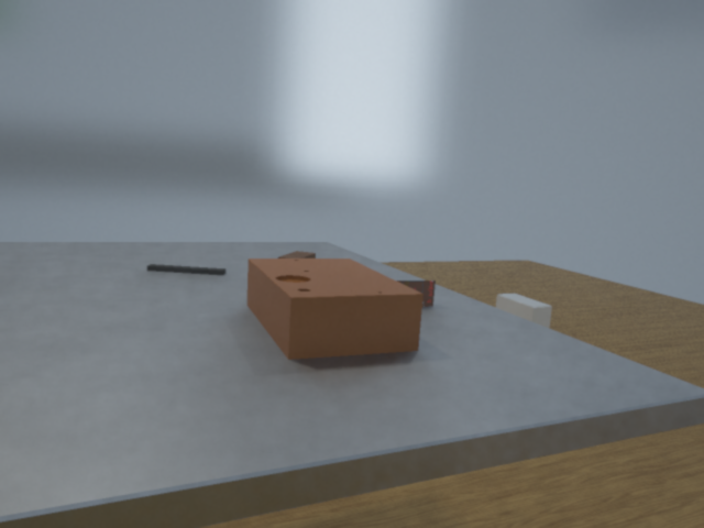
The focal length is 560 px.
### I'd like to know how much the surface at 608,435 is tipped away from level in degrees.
90°

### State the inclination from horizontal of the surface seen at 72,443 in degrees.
0°

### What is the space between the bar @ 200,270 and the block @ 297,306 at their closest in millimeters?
193 millimeters

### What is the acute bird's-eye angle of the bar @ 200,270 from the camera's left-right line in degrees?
1°

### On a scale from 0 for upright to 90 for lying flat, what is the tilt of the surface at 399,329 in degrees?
0°

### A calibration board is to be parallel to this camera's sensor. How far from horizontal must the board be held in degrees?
80°

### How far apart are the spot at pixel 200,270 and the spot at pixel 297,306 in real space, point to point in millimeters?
425 millimeters

